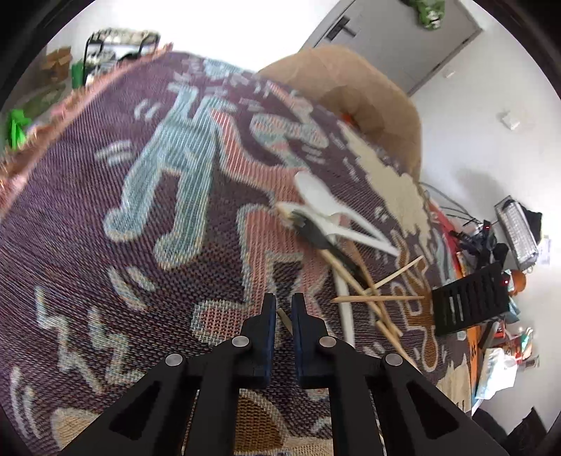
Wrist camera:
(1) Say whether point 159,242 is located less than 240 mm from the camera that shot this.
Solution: yep
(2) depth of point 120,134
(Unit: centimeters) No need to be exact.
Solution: Roughly 13 cm.
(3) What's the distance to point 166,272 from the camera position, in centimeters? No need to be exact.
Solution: The depth is 11 cm.
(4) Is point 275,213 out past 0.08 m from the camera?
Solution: yep
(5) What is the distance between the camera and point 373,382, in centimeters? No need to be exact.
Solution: Depth: 6 cm.
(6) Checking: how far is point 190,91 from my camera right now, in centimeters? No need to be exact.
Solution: The camera is 20 cm from point 190,91.
